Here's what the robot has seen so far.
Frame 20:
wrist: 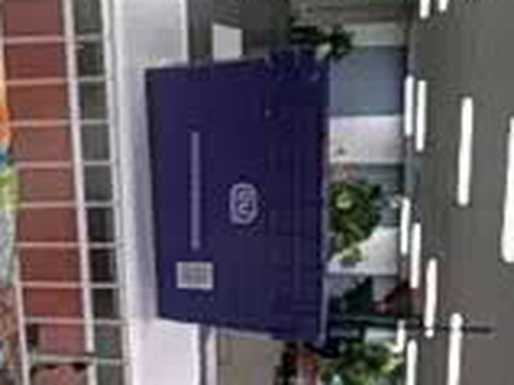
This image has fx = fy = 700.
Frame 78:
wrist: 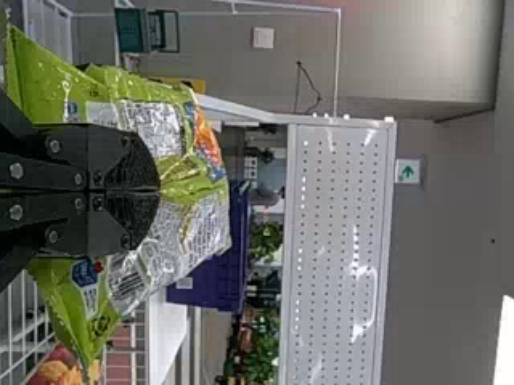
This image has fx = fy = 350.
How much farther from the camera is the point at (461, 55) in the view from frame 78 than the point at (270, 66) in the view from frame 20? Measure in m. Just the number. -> 0.90
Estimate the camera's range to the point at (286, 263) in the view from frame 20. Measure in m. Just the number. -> 1.30
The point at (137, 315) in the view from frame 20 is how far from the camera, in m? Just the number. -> 1.24
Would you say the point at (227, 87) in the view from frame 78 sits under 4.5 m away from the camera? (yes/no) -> yes
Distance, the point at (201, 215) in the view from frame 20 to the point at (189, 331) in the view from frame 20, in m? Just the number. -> 0.44
